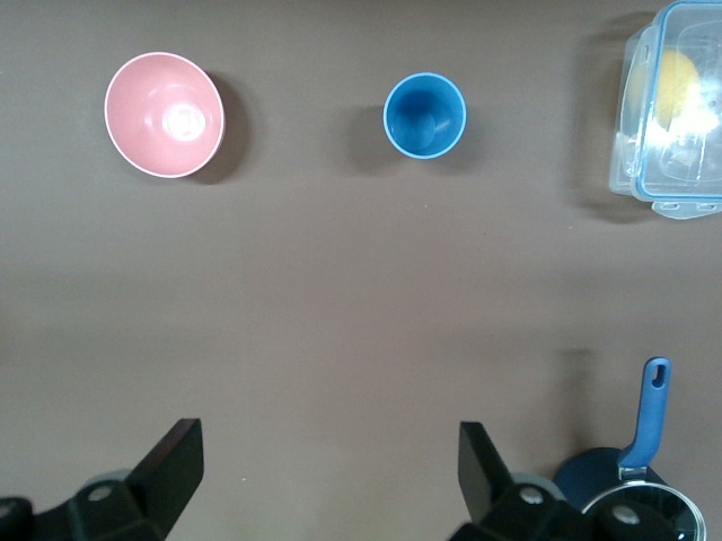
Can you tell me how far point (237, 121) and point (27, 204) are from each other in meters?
0.299

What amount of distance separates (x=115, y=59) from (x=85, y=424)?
50.0 cm

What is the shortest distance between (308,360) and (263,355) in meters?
0.062

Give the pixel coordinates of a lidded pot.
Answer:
(632, 496)

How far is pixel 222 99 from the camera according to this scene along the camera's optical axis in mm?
534

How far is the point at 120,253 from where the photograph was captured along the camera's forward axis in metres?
0.574

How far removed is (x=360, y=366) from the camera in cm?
60.2

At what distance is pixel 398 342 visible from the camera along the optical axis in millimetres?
594

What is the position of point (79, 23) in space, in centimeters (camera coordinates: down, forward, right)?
(-29.9, 51.9, -34.1)

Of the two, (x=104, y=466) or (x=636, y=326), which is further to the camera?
(x=104, y=466)

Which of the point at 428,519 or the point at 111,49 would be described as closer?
the point at 111,49

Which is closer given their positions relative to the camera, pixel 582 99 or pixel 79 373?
pixel 582 99

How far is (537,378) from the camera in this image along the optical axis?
0.603m

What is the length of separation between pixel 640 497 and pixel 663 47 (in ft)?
1.746

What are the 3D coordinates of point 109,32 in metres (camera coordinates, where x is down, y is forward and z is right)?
(-0.290, 0.521, -0.306)

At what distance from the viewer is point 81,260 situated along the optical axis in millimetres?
577

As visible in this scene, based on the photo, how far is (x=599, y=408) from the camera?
24.05 inches

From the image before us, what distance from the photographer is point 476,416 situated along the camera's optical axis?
0.615m
